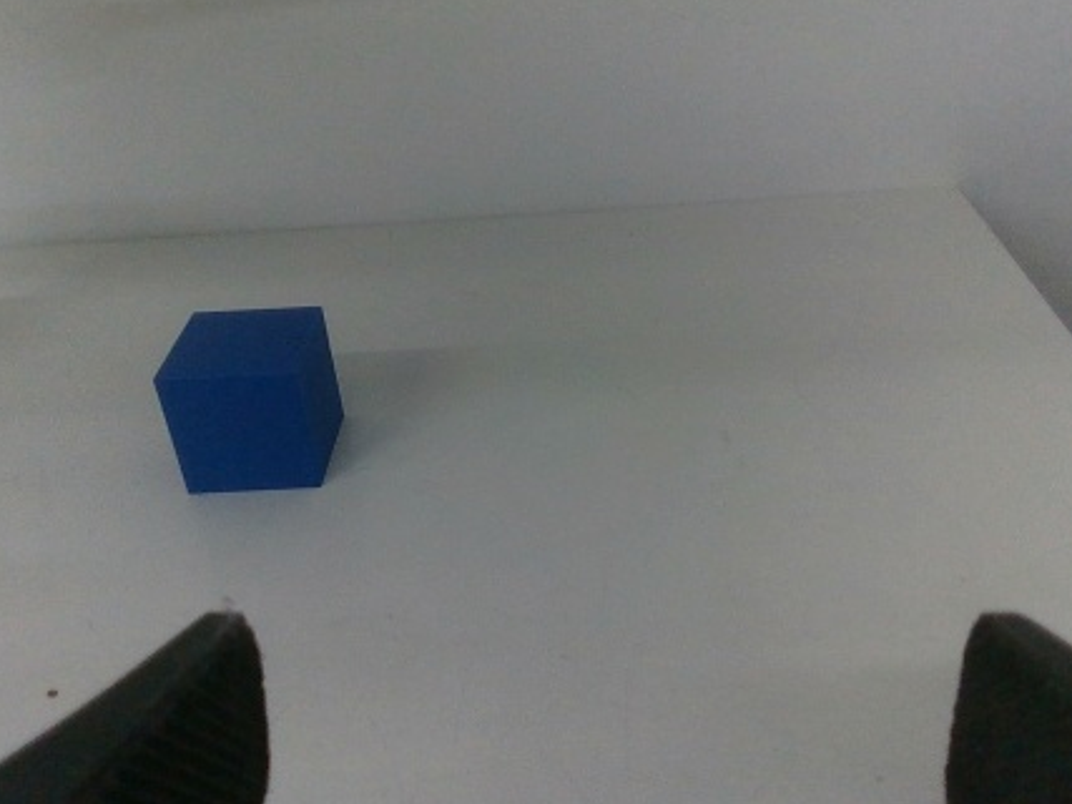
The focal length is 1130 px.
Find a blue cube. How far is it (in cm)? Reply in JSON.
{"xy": [249, 393], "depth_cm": 40.2}
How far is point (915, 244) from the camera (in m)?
0.573
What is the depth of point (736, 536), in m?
0.385
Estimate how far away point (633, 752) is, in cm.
30.8
